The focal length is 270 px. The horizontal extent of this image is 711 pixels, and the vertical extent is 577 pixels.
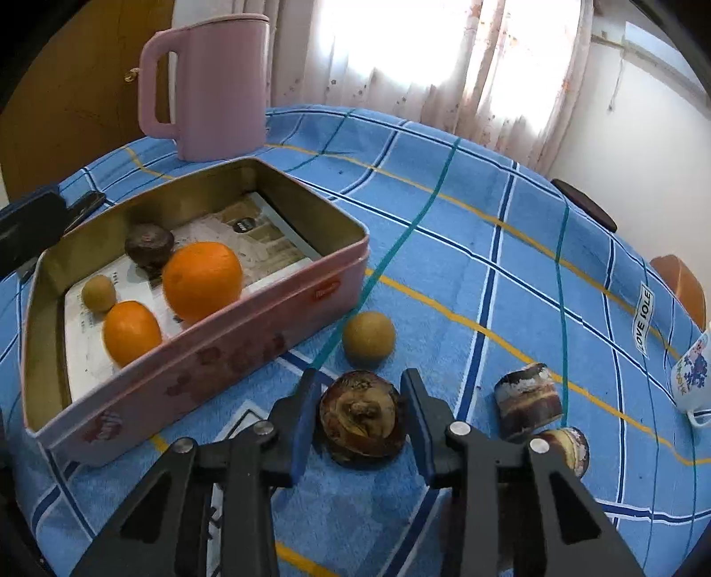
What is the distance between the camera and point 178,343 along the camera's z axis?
81 mm

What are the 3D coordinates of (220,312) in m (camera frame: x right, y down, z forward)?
(-0.049, 0.002, 0.089)

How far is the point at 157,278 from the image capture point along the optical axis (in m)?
0.149

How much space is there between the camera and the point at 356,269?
0.134 meters

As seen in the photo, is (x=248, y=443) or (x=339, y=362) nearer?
(x=248, y=443)

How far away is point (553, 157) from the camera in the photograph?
1511 mm

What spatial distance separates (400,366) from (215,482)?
4.07 inches

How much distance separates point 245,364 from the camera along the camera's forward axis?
0.380 feet

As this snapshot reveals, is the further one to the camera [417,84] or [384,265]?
[417,84]

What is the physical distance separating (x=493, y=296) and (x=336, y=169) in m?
0.222

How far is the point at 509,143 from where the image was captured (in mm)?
1382

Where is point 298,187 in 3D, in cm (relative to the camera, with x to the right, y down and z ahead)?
(-3.9, -7.6, 16.1)

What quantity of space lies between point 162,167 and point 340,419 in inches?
15.34

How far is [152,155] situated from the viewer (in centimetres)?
28.0

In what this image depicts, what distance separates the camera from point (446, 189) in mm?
274

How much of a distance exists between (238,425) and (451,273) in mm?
170

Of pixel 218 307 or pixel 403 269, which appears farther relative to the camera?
pixel 403 269
